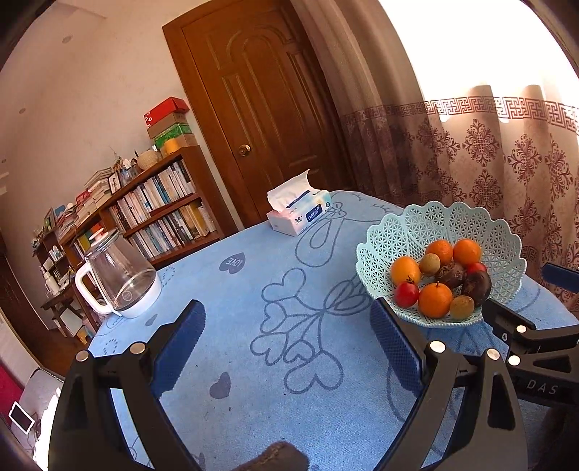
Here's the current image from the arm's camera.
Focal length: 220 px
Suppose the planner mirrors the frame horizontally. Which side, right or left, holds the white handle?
right
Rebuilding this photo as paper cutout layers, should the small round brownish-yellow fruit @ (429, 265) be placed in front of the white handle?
yes
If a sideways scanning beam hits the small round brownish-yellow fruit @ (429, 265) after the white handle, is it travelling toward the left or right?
right
